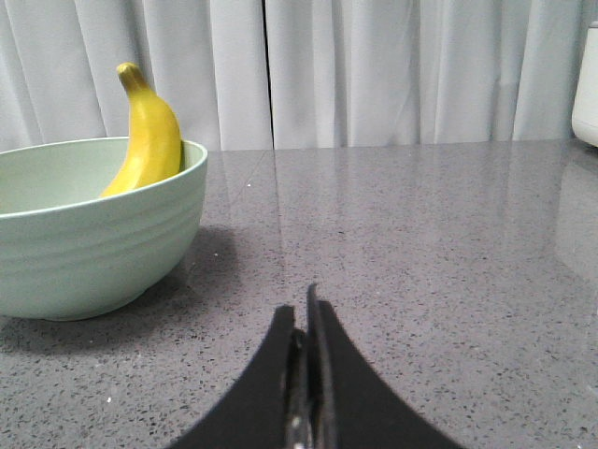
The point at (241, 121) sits seven hundred fifty-nine millimetres from the camera.
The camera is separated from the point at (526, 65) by six hundred eighty-four millimetres.
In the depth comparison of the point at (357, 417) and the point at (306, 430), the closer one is the point at (357, 417).
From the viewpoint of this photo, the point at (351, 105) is seven hundred twenty-seven millimetres away.
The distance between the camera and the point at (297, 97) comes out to seven hundred thirty-seven millimetres.
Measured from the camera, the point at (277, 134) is seven hundred sixty-one millimetres away.
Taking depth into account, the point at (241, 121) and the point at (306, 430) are six hundred ninety-five millimetres apart.
